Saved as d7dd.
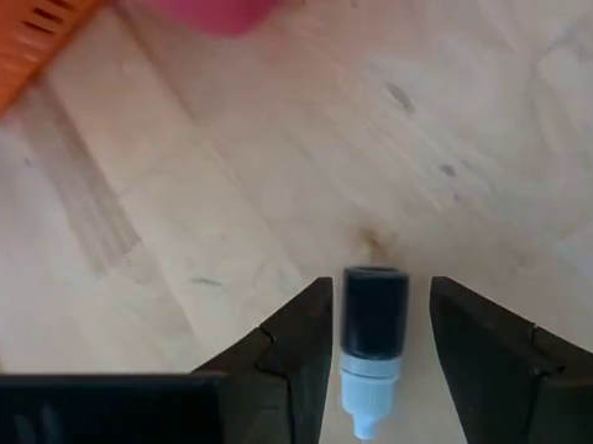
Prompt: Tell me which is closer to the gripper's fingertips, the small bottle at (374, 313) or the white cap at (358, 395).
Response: the small bottle

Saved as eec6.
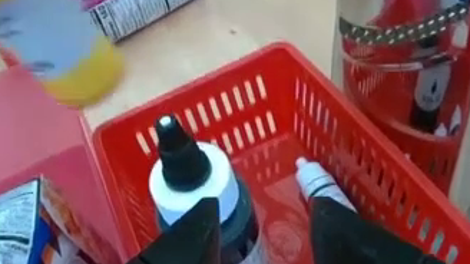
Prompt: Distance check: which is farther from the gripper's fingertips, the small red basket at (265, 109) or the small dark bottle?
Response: the small red basket

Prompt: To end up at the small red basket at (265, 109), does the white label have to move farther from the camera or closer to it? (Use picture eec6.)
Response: farther

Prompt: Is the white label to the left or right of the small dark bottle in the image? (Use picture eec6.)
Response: left

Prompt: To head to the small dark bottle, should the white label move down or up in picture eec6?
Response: down

